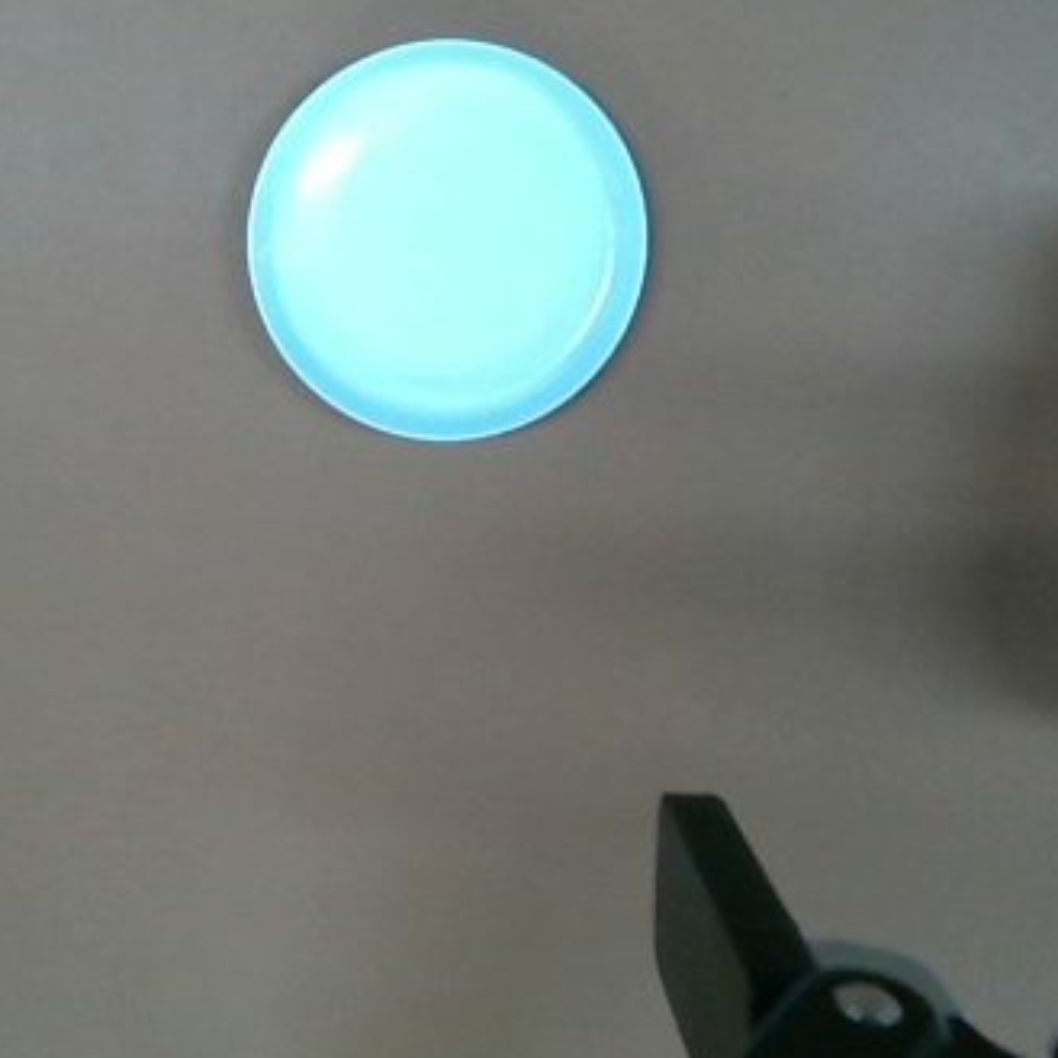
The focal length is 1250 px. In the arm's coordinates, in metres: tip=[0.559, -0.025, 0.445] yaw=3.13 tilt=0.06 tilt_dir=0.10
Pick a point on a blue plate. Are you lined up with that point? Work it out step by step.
Blue plate: pixel (451, 239)
Where the gripper would land: (405, 436)
Offset right in the picture ~ 0.023 m
Offset up in the picture ~ 0.092 m
Picture right, in the arm's axes = (cos(yaw), sin(yaw)) = (cos(3.13), sin(3.13)) = (-1.000, 0.012)
Picture up, in the arm's axes = (-sin(yaw), cos(yaw)) = (-0.012, -1.000)
Move = offset right * picture right + offset up * picture up = 0.023 * (-1.000, 0.012) + 0.092 * (-0.012, -1.000) = (-0.024, -0.092) m
Target = tip + move = (0.559, -0.025) + (-0.024, -0.092) = (0.535, -0.117) m
Length of the move = sqrt((-0.024)**2 + (-0.092)**2) = 0.095 m
Lined up (within 0.02 m)? 0.095 >= 0.02, so no
